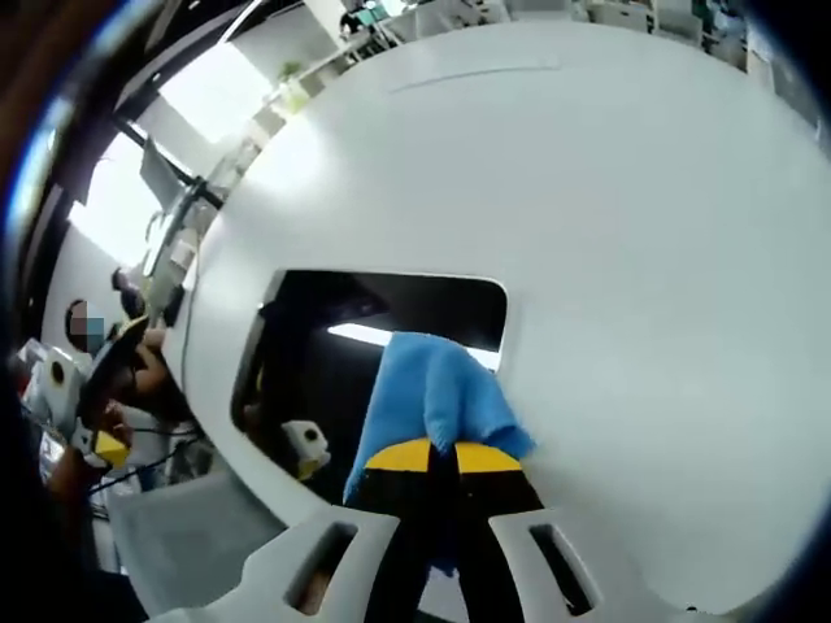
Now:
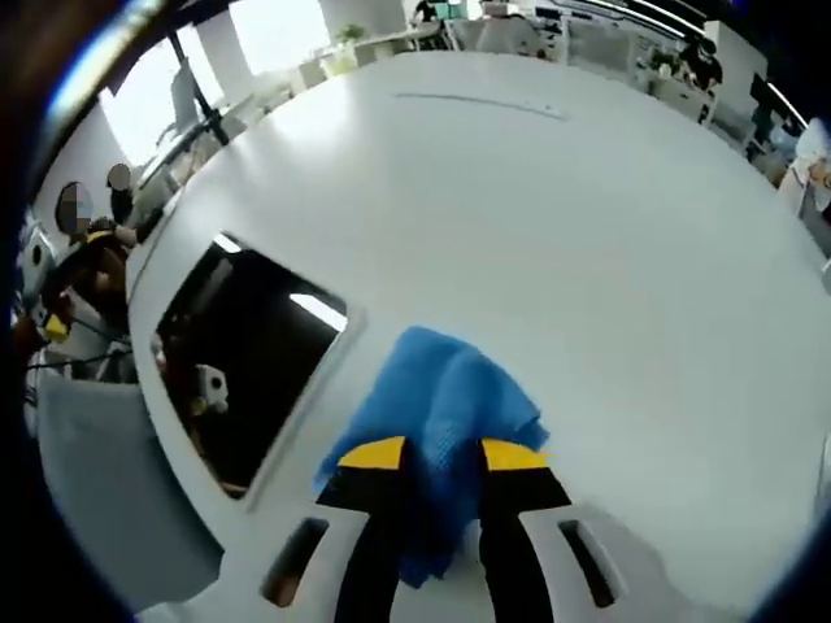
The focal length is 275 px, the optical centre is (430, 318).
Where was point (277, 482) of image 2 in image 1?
hidden
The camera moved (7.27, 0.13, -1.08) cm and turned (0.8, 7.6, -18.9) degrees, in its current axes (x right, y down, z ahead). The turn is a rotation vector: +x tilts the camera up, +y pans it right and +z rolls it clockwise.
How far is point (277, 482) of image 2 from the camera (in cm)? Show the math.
In image 1: hidden, so can't triangulate
Depth by eye ≈ 12.4 cm
